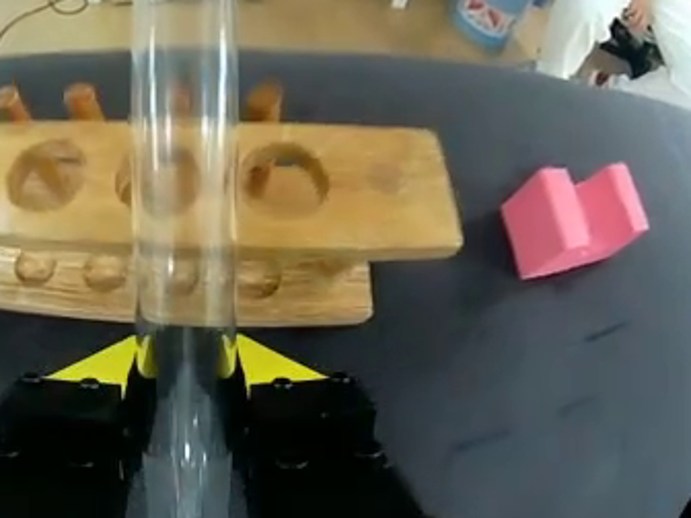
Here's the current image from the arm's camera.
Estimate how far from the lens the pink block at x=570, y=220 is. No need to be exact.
19 cm
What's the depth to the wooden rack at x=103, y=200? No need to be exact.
9 cm
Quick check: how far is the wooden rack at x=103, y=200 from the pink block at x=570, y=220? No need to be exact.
19 cm
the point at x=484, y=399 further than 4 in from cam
yes
